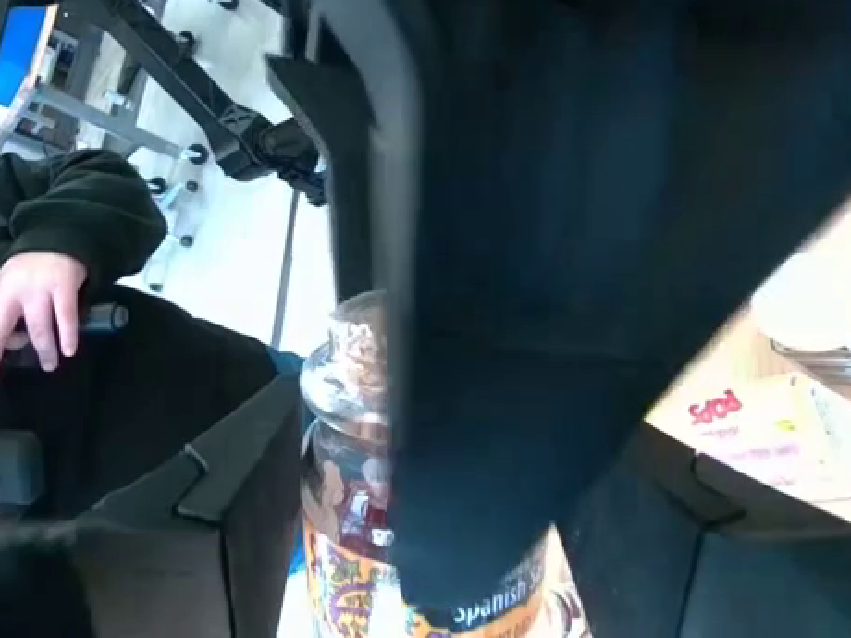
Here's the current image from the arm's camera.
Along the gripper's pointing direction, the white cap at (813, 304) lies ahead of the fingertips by 158 millimeters.
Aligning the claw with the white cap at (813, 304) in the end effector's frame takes 192 millimeters to the right and 41 millimeters down.
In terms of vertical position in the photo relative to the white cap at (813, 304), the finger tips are further down.
